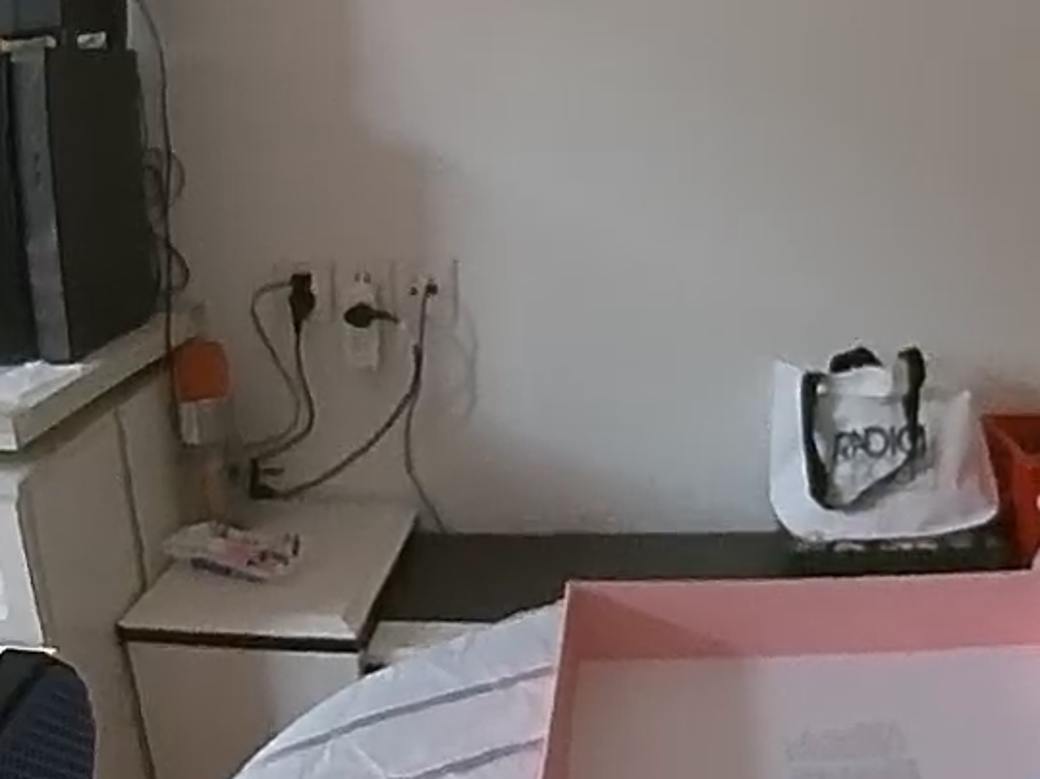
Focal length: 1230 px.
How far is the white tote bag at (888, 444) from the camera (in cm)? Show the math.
Actual span ≈ 30.7 cm
Edge pixels: (771, 448), (981, 441)
Span in pixels = √((981 − 771)² + (448 − 441)²) = 210 px
Distance from the camera = focal length × actual span ÷ span in pixels = 1230 × 30.7 ÷ 210 = 179.8 cm
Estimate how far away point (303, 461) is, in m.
1.923
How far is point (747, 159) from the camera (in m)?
1.811
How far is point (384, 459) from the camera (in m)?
1.918
